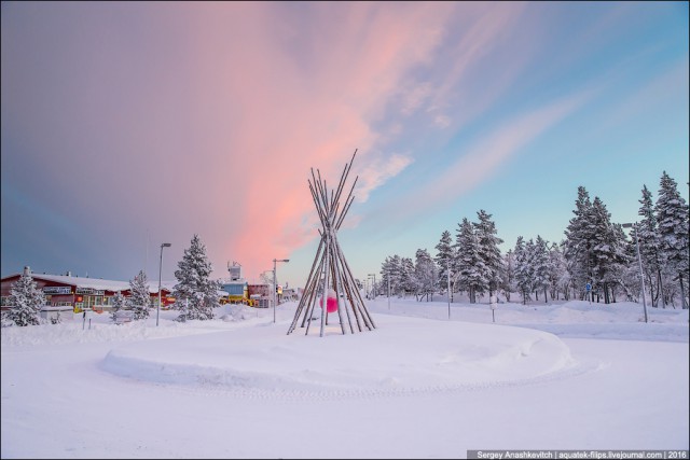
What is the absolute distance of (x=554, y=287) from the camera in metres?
53.3

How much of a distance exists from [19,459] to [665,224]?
8.64 meters

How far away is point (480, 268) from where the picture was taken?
4275cm

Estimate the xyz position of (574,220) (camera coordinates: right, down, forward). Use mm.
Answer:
(12064, -511, 20578)

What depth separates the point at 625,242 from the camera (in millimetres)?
18469

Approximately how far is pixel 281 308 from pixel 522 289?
33769 mm

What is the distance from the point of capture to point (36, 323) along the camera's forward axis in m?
12.4

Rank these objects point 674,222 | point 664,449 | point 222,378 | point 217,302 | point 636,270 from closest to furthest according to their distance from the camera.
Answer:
point 664,449 → point 674,222 → point 222,378 → point 636,270 → point 217,302

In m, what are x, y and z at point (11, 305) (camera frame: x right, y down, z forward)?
(-5.09, 1.15, 5.96)

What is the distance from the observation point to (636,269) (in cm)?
1620

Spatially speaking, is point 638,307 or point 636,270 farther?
point 638,307

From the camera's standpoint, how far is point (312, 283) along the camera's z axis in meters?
14.6

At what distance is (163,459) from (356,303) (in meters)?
9.98

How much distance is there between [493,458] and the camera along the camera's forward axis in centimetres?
427

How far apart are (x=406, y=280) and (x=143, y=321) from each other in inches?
1955

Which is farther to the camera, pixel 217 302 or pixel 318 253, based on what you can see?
pixel 217 302

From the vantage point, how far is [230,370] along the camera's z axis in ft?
27.4

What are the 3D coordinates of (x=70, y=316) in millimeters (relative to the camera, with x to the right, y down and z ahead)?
(-13560, 4262, 19312)

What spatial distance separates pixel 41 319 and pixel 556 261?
55002 millimetres

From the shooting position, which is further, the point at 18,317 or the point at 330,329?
the point at 330,329

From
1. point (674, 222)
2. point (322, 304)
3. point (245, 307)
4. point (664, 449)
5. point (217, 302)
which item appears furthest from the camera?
point (245, 307)

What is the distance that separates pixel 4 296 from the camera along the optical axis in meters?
4.16

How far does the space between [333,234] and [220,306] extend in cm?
2504
